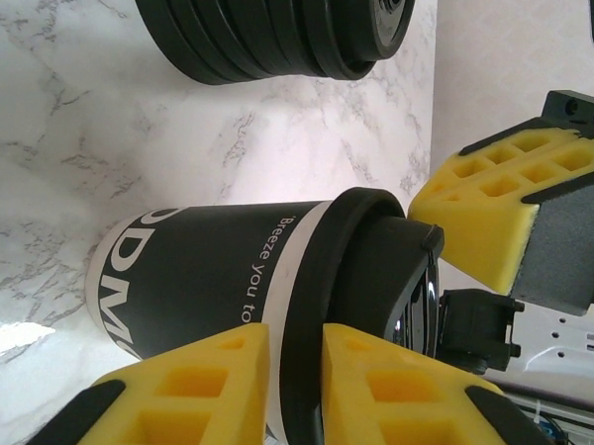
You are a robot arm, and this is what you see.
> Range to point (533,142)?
14.5 centimeters
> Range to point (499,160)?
14.9 centimeters
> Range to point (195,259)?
12.1 centimeters
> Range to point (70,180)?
14.5 centimeters
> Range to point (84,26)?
14.4 centimeters
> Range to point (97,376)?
16.2 centimeters
